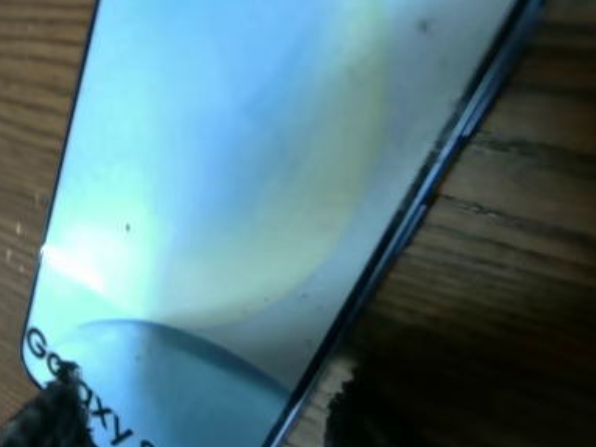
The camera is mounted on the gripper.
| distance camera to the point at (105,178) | 11 centimetres |
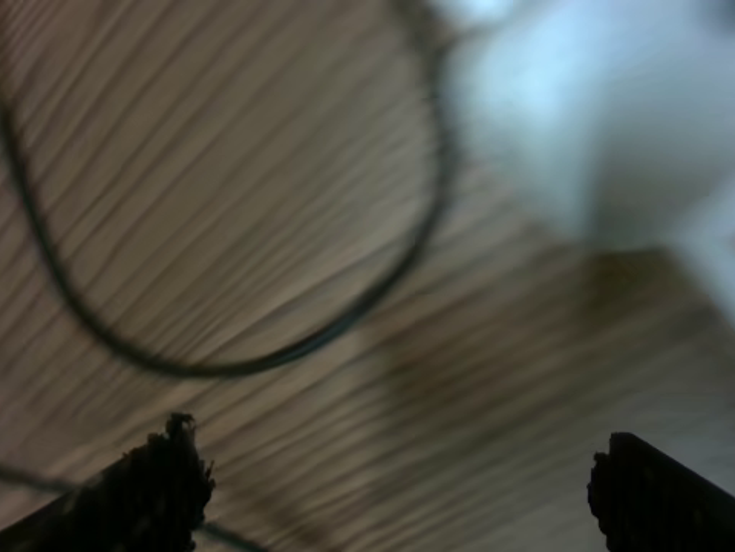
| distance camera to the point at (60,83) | 18 centimetres |
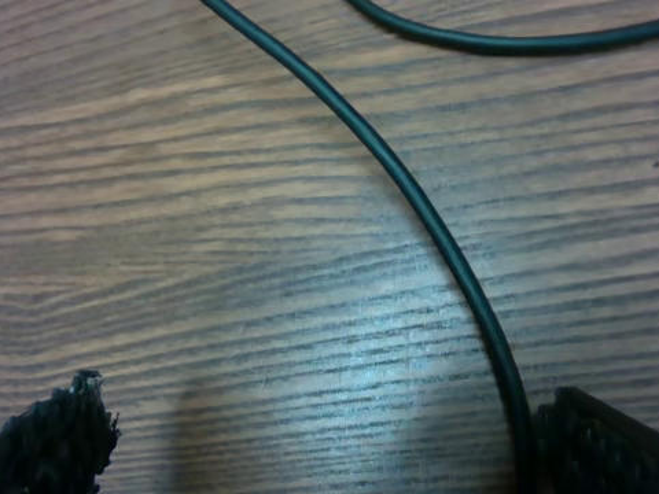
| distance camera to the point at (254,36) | 12 centimetres |
